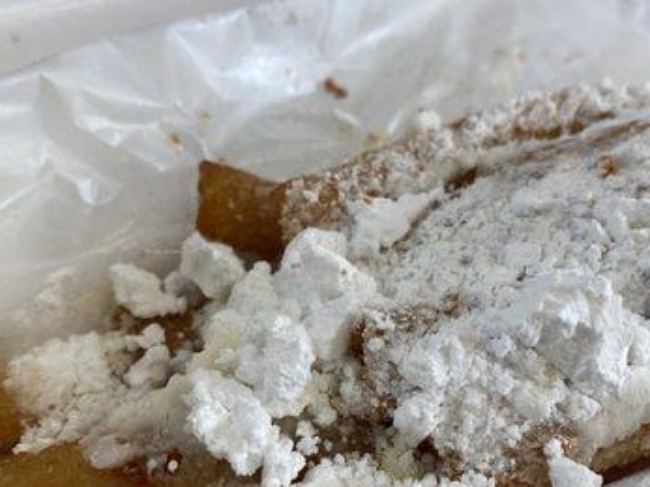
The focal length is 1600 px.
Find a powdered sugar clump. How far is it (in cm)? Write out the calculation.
Location: (143, 293)
Endpoints: (111, 274), (180, 313)
Size in the image = sqrt((180 - 111)^2 + (313 - 274)^2) = 79 px
True size: about 1.3 cm
Depth = focal length * true size / size in the image = 1600 * 1.3 / 79 = 26.3 cm
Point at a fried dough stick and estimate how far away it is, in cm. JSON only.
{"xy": [321, 193], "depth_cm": 26.3}
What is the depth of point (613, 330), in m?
0.23
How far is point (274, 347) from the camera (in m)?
0.23
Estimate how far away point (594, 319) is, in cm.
23.0
